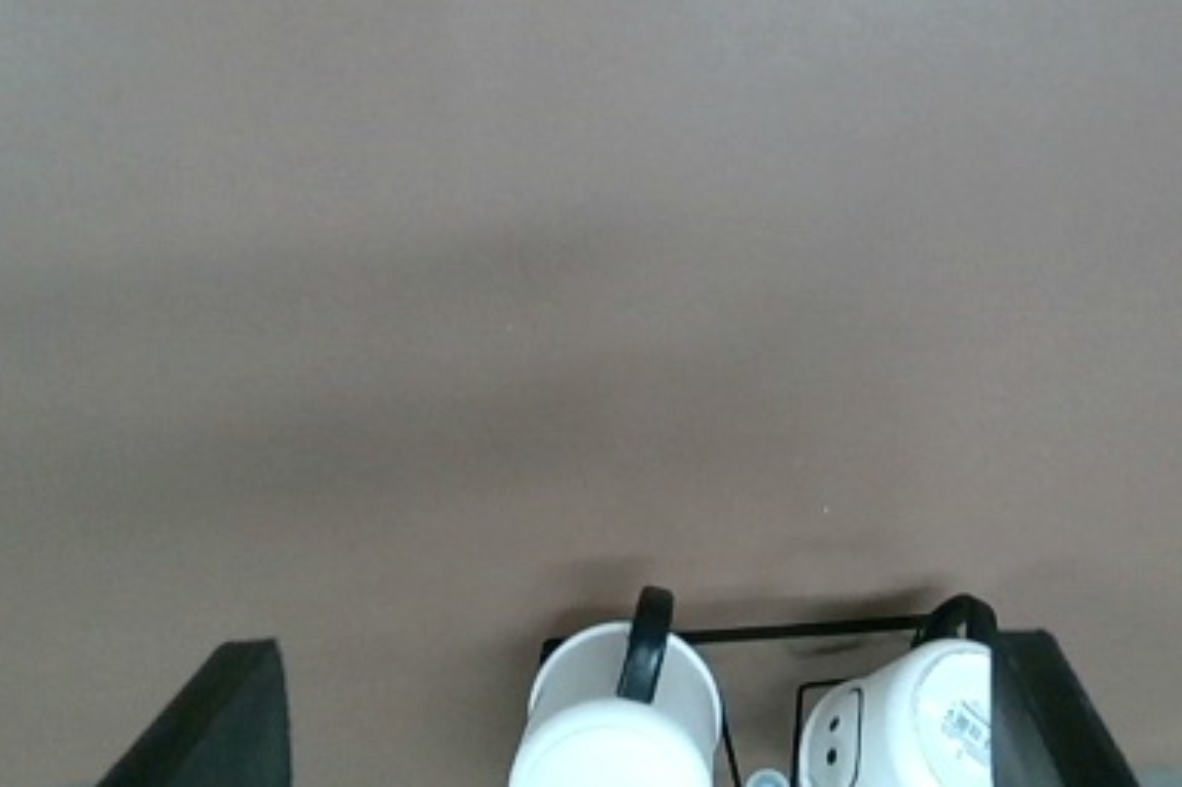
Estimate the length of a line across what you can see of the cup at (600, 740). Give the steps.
Real span ≈ 7.9 cm
Opposite edges: (527, 733), (711, 752)
Span in pixels = √((711 - 527)² + (752 - 733)²) = 185 px
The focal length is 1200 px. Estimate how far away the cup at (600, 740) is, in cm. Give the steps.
Depth = focal length × real span / span in pixels = 1200 × 7.9 / 185 = 51.2 cm
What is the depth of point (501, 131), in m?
0.614
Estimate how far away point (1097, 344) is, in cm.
63.2
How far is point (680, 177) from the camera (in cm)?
61.8
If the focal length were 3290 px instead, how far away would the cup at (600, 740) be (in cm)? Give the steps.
Depth = focal length × real span / span in pixels = 3290 × 7.9 / 185 = 140.5 cm
